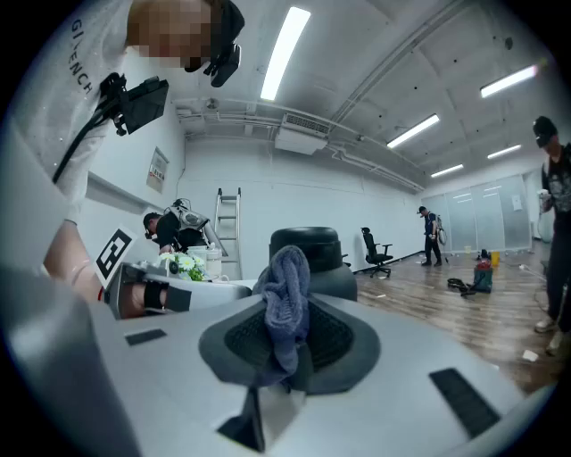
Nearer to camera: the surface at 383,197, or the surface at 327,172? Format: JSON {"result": "surface at 327,172"}
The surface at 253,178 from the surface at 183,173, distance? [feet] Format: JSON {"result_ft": 4.7}
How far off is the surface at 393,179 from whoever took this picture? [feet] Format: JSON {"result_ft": 12.3}
